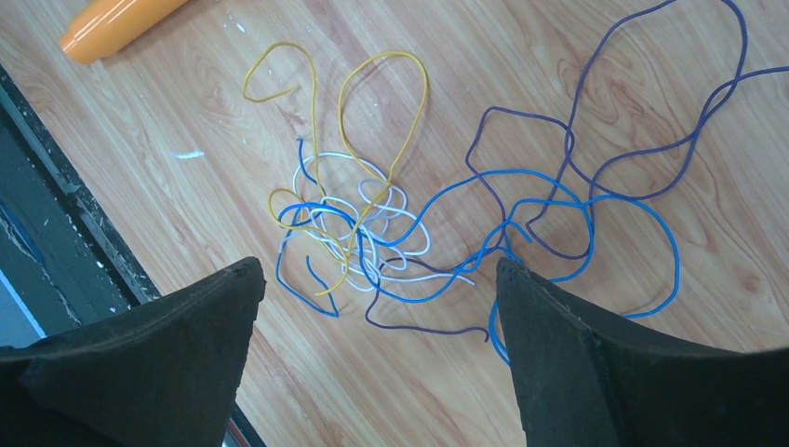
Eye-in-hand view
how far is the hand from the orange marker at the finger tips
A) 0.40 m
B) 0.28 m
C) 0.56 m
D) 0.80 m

B)

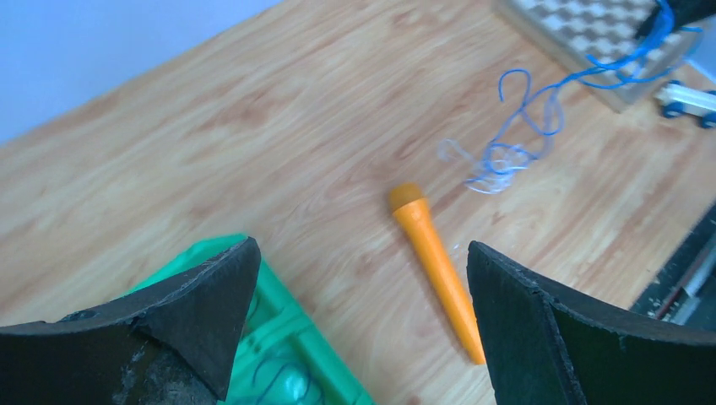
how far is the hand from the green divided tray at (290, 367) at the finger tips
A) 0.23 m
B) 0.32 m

B)

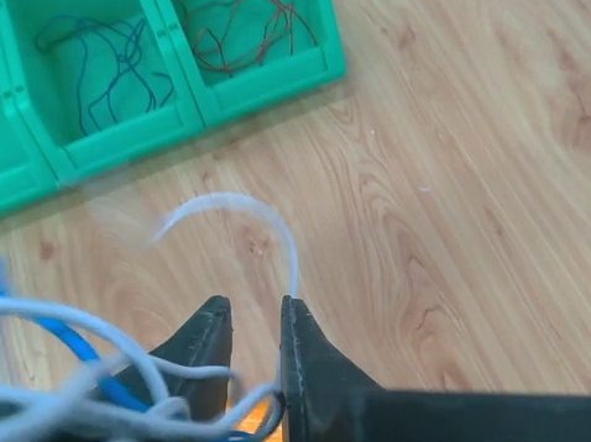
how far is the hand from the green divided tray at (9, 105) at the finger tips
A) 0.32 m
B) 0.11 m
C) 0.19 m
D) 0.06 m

A)

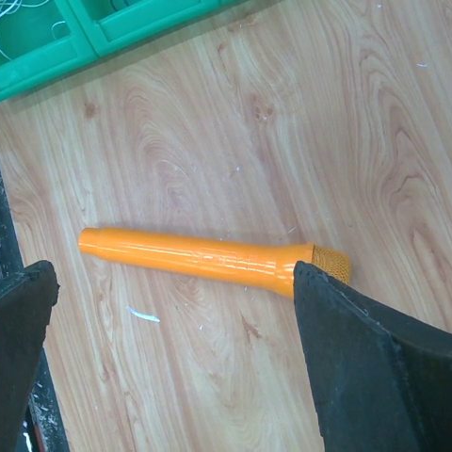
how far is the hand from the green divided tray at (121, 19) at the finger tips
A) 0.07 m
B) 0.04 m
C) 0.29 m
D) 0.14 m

C)

